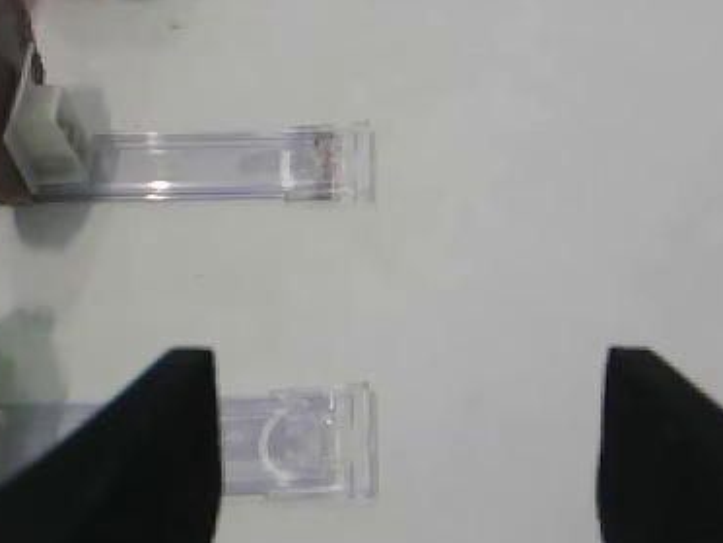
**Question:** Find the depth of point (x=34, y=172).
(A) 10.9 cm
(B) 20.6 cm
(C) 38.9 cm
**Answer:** C

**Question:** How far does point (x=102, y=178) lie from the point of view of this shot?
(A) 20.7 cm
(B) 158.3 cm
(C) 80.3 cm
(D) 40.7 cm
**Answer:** D

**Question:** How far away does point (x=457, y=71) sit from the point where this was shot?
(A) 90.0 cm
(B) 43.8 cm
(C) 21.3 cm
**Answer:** B

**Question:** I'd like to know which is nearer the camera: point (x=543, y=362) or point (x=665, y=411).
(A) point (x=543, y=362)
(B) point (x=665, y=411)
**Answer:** B

